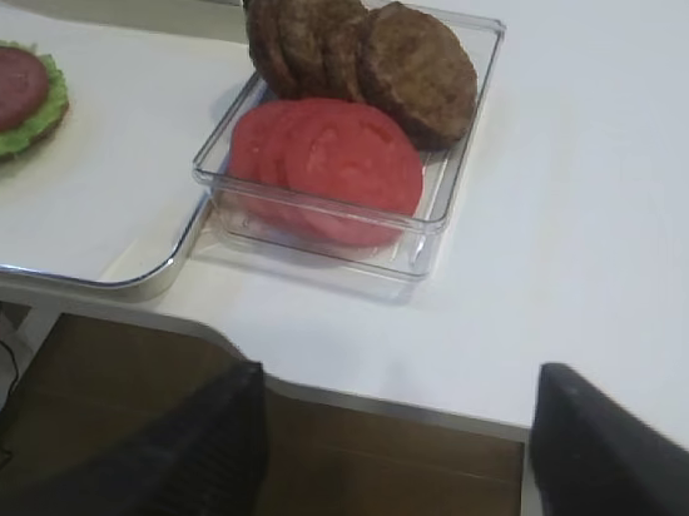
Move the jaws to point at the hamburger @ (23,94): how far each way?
left 21.9 cm; up 3.8 cm
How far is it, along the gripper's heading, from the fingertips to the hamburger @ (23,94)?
27.1 cm
